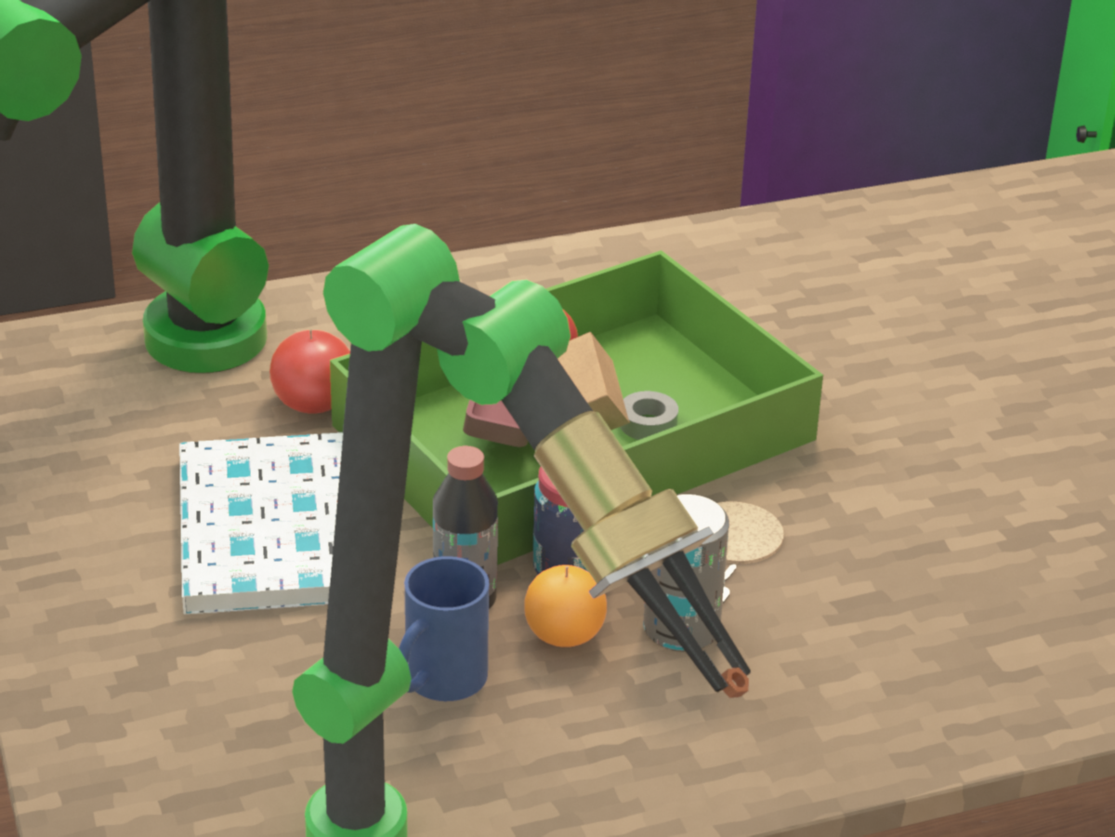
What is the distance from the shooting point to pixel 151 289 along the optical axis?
4.099 meters

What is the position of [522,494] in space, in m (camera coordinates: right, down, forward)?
(-0.030, 0.066, 2.046)

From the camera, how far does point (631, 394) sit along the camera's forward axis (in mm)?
2255

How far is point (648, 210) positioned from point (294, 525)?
93.22 inches

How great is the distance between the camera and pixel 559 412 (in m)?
1.469

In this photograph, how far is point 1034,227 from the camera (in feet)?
8.448

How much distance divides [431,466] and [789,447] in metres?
0.361

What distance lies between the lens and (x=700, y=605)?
146.7 centimetres

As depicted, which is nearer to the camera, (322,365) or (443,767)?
(443,767)

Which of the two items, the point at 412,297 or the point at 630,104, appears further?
the point at 630,104

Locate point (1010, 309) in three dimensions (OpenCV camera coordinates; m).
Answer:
(0.469, -0.113, 2.438)

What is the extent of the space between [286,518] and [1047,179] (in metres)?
1.044

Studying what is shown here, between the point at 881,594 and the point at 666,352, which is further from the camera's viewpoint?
the point at 666,352

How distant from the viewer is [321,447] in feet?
7.138

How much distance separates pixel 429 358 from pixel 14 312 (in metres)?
1.940

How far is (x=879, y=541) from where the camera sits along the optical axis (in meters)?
2.116

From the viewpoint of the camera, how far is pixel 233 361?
2.304 m
